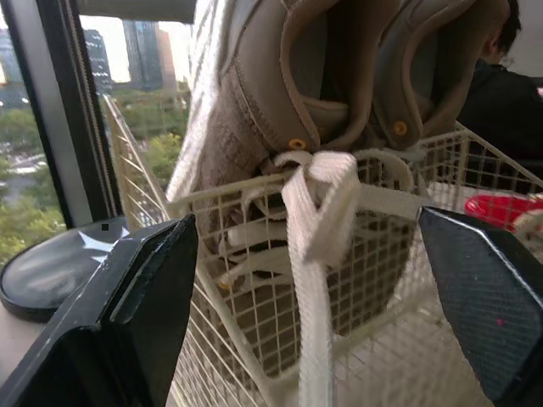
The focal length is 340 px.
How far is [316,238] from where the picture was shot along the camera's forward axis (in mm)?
105

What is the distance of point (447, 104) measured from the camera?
0.212m

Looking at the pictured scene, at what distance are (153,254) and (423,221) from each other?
7.6 centimetres

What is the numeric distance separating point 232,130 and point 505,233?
0.359ft

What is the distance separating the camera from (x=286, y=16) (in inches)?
5.05

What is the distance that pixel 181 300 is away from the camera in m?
0.081

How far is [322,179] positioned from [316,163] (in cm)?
1.5

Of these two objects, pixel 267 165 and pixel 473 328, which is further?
pixel 267 165

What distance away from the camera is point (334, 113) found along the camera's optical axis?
0.517ft

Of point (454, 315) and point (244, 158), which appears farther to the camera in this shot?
point (244, 158)

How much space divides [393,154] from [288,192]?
8.0 centimetres

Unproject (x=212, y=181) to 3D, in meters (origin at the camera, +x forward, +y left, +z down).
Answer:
(0.158, 0.029, -0.011)

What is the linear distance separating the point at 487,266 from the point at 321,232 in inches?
1.83

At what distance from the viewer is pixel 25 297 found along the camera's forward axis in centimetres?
35.6

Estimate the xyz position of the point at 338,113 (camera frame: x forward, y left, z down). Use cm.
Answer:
(16.0, -3.0, -4.3)

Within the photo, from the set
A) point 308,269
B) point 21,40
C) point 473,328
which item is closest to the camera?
point 473,328

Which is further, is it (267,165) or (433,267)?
(267,165)

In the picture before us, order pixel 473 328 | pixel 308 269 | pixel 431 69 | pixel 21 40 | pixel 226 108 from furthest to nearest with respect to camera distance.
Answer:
pixel 21 40 → pixel 431 69 → pixel 226 108 → pixel 308 269 → pixel 473 328

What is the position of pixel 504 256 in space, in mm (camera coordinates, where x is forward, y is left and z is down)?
(66, -45, 10)

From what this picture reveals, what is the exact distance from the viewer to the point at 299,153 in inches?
5.67

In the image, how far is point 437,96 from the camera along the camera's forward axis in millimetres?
210

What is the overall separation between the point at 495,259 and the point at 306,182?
0.069 m

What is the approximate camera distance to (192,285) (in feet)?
0.298
